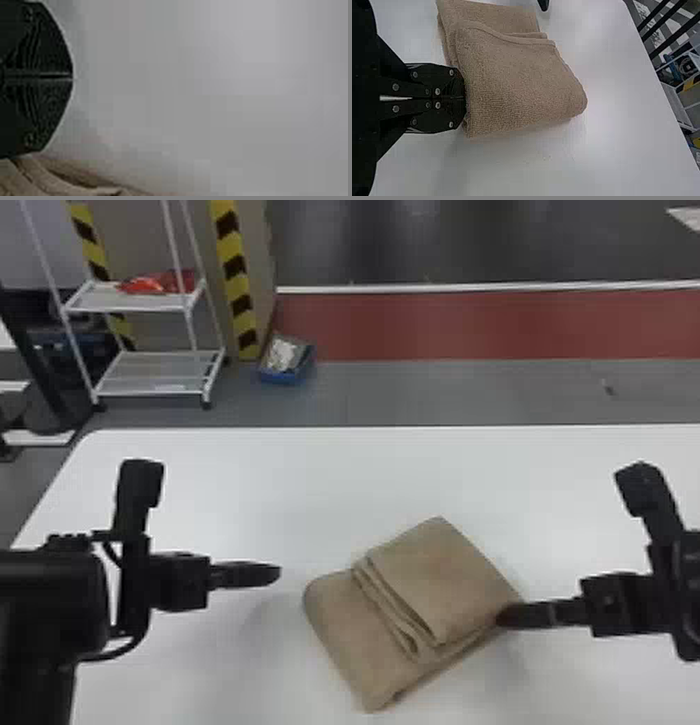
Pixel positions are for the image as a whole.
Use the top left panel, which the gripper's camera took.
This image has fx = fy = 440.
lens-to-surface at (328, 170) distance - 18.2 inches
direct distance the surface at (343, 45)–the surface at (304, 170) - 5.5 inches
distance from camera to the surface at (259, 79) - 12.8 inches
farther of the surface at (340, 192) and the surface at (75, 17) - the surface at (340, 192)
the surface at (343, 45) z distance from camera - 14.2 inches
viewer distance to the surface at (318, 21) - 12.9 inches
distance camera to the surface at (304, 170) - 17.1 inches
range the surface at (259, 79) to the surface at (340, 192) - 10.3 inches
